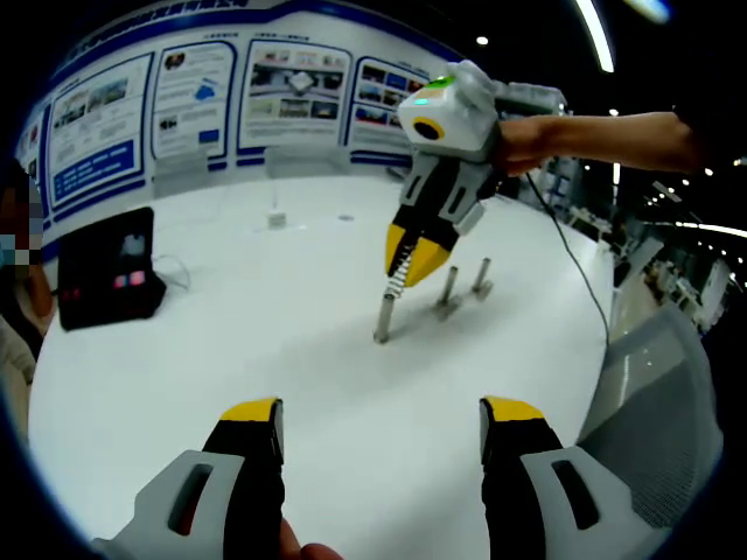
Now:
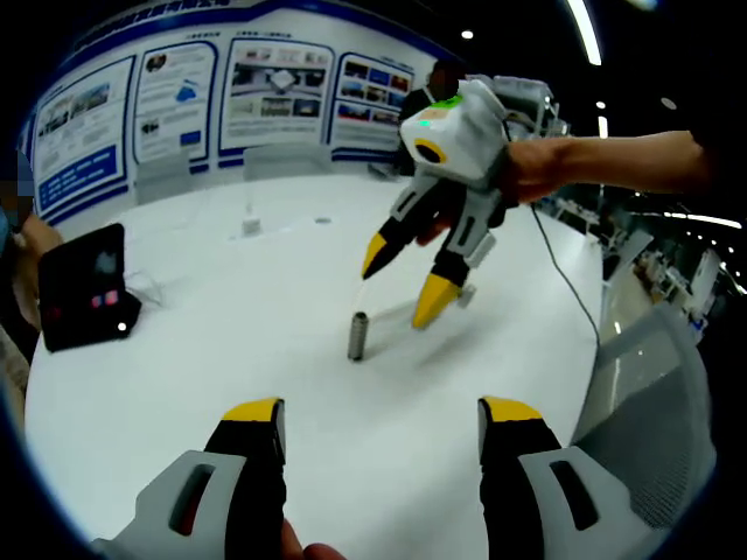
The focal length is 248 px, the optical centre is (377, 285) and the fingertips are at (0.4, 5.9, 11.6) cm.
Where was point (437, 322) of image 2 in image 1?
[455, 314]
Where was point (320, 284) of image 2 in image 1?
[343, 275]
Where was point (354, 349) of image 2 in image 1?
[380, 330]
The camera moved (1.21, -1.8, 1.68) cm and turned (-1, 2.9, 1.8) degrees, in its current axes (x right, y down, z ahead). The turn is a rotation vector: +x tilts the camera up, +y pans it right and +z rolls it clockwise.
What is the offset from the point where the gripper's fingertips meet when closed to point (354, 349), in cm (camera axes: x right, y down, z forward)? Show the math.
Match in image 1: (380, 330)
Lens distortion: small
With the camera's turn undone = (380, 330) rotated by (1, -2.9, -1.8) degrees = (369, 326)
Disparity in y = 326 − 349 = -23 px
Pixels from centre = 326 − 285 = 41 px
Depth = (focal length × move down − pixels from centre × move ahead) / disparity = (248 × (-1.8) − 41 × 1.68) / (-23) = (-446.4 − 68.88) / (-23) = -515.28 / (-23) = 22.4 cm
Right of the camera ≈ -2.2 cm
Down from the camera ≈ 5.9 cm
From the fingertips = (right, down, depth) − fingertips = (-2.2, 5.9, 22.4) − (0.4, 5.9, 11.6) = (-2.6, 0.0, 10.8) cm
If I closed now, would that point be between the fingertips? no
